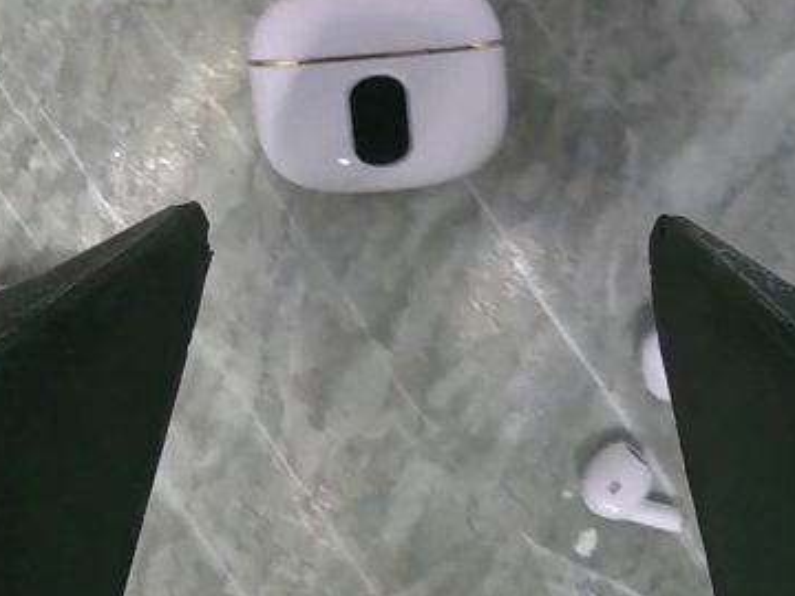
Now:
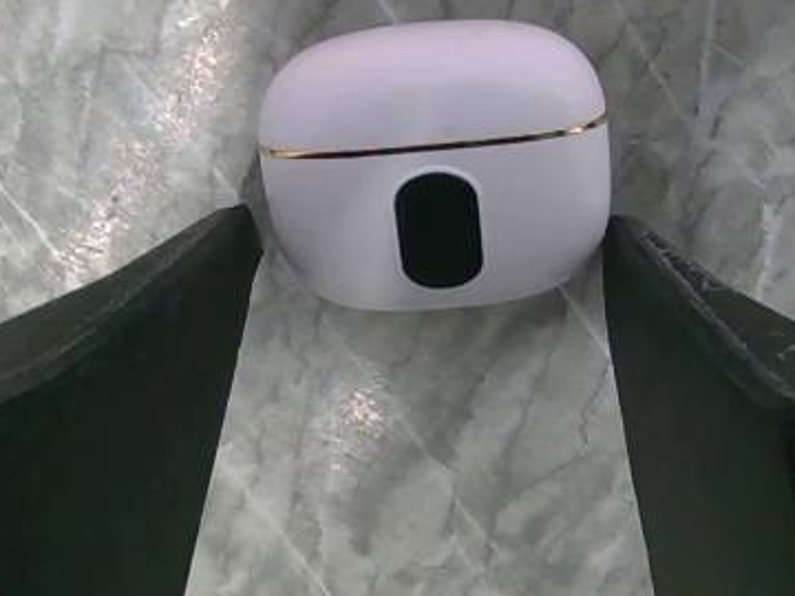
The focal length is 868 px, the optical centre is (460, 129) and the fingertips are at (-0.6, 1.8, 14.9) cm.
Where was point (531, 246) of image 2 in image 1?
[447, 136]
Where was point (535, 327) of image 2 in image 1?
[456, 226]
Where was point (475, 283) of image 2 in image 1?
[406, 165]
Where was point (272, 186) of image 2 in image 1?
[257, 90]
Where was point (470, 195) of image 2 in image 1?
[403, 93]
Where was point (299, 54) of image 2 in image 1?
out of view
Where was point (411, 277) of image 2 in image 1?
[359, 156]
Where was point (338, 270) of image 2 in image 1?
[303, 153]
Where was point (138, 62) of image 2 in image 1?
[155, 12]
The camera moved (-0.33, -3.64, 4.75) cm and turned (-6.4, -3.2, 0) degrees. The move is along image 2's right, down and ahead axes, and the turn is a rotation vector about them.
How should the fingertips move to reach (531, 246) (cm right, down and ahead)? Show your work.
Same point in image 1: (447, 136)
Lens distortion: small
Corrected for the turn = (447, 136) rotated by (6.4, 3.2, 0) degrees = (496, 39)
Shift in y = 39 - 246 = -207 px
Pixels from centre = 39 - 129 = -90 px
Depth = (focal length * move down - pixels from centre * move ahead) / shift = (868 * (-3.64) - (-90) * 4.75) / (-207) = (-3159.52 - (-427.5)) / (-207) = -2732.02 / (-207) = 13.2 cm
Right of the camera = (x - centre x) * depth / focal length = (531 - 460) * 13.2 / 868 = 1.1 cm
Down from the camera = (y - centre y) * depth / focal length = (246 - 129) * 13.2 / 868 = 1.8 cm
Offset = (right, down, depth) - fingertips = (1.1, 1.8, 13.2) - (-0.6, 1.8, 14.9) = (1.7, 0.0, -1.7) cm
Is that point where the fingertips would close? maybe
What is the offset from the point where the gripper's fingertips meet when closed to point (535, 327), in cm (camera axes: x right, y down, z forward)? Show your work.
Same point in image 1: (456, 226)
Lens distortion: small
Corrected for the turn = (456, 226) rotated by (6.4, 3.2, 0) degrees = (504, 129)
Shift in y = 129 - 327 = -198 px
Pixels from centre = 129 - 129 = 0 px
Depth = (focal length * move down - pixels from centre * move ahead) / shift = (868 * (-3.64) - 0 * 4.75) / (-198) = (-3159.52 - 0) / (-198) = -3159.52 / (-198) = 16.0 cm
Right of the camera = (x - centre x) * depth / focal length = (535 - 460) * 16.0 / 868 = 1.4 cm
Down from the camera = (y - centre y) * depth / focal length = (327 - 129) * 16.0 / 868 = 3.6 cm
Offset = (right, down, depth) - fingertips = (1.4, 3.6, 16.0) - (-0.6, 1.8, 14.9) = (2.0, 1.8, 1.1) cm
Is that point where the fingertips would close? no
